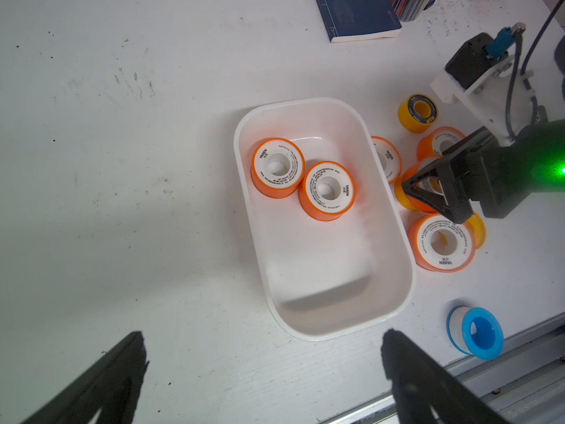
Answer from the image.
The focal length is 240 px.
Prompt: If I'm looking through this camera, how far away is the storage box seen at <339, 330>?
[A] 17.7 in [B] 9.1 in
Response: [B]

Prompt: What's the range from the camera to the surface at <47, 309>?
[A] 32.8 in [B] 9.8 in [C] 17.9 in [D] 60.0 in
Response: [B]

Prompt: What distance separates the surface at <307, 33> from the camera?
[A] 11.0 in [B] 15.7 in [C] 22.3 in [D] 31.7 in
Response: [B]

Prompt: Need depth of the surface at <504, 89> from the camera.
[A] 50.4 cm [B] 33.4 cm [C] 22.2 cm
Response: [C]

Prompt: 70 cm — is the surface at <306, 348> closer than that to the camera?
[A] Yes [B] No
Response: [A]

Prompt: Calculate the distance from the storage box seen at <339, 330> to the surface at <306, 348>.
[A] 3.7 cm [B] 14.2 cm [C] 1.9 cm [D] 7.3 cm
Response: [D]

